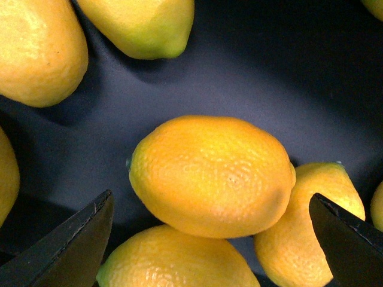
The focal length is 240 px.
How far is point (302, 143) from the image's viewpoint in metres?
0.17

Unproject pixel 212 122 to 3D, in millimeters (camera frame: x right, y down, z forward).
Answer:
(10, -12, 118)

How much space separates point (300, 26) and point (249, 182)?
5.13 inches

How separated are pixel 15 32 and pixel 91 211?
83 mm

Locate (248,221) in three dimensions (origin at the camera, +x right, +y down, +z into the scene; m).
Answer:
(0.026, 0.034, 0.109)

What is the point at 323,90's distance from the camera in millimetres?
175

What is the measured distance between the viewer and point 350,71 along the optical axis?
17.8 centimetres

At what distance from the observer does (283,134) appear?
0.17 m

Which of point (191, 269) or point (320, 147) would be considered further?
point (320, 147)

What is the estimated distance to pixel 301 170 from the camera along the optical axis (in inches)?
5.79

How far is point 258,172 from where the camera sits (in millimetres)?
108

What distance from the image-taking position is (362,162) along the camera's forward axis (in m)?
0.19

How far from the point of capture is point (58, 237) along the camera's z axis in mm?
70

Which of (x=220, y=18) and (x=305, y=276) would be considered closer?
(x=305, y=276)

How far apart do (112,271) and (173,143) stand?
0.240 feet

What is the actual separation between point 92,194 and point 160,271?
0.07 m
